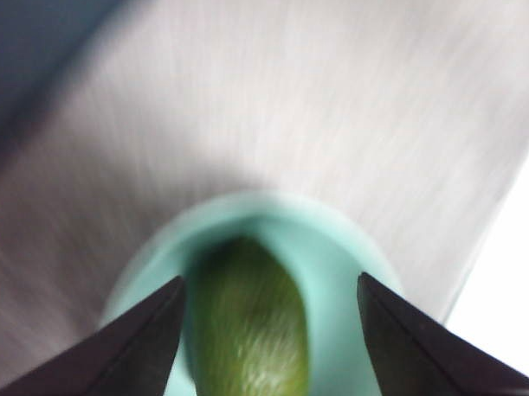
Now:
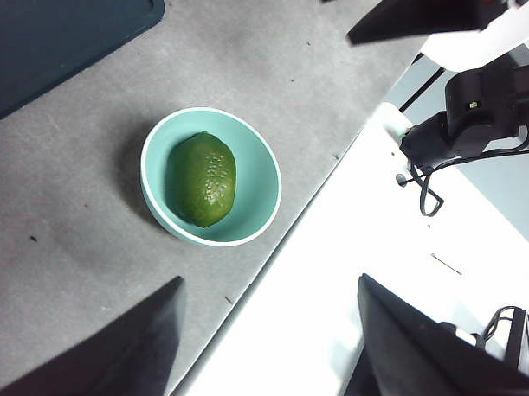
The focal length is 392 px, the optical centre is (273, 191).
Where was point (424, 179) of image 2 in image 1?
out of view
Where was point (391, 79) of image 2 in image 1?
out of view
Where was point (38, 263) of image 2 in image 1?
out of view
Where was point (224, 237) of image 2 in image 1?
out of view
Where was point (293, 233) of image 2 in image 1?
hidden
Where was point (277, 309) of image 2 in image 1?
out of view
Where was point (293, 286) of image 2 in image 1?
out of view
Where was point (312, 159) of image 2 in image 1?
[461, 206]
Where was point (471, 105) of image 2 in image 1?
out of view
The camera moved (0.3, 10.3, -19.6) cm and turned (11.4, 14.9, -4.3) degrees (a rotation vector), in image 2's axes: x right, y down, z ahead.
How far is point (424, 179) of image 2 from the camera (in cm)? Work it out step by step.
In image 1: out of view, so can't triangulate
Depth ≈ 54.4 cm
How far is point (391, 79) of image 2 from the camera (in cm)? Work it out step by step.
In image 1: out of view, so can't triangulate
Depth ≈ 59.0 cm
